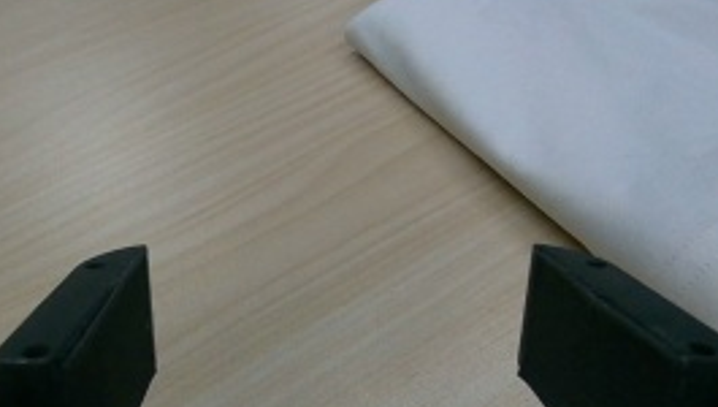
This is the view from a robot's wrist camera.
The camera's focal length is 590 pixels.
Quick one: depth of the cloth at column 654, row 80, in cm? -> 20.9 centimetres.
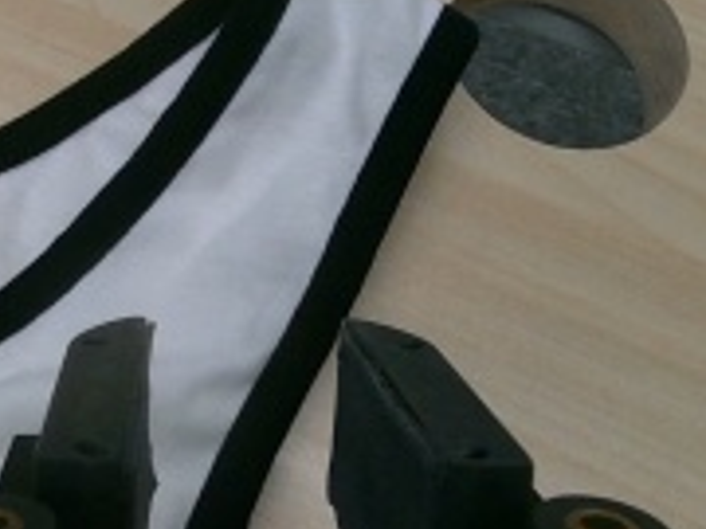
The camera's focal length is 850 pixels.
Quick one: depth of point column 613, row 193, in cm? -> 18.6 centimetres.
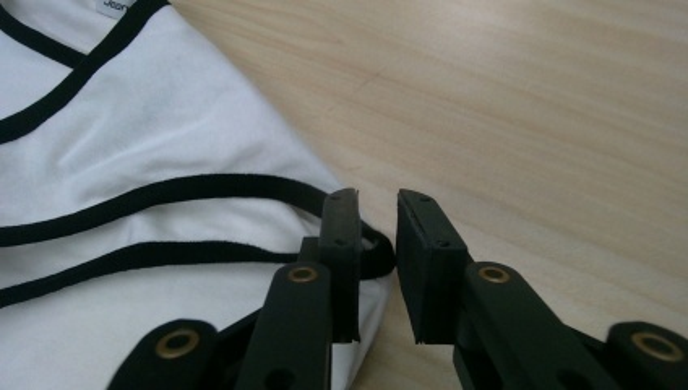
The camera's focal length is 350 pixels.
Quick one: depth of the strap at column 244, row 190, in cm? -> 13.2 centimetres.
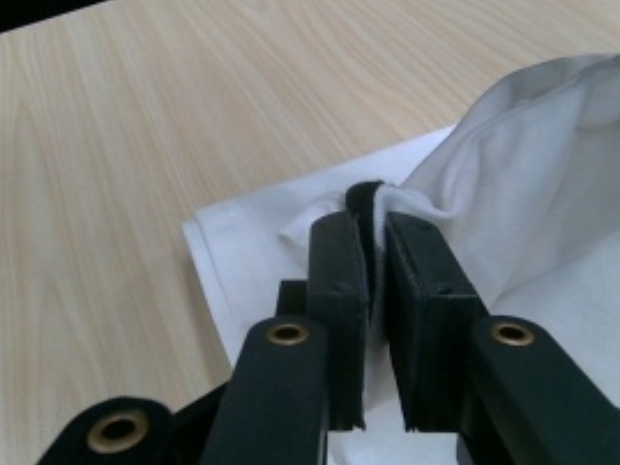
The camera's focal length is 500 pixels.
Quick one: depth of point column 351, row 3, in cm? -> 34.9 centimetres.
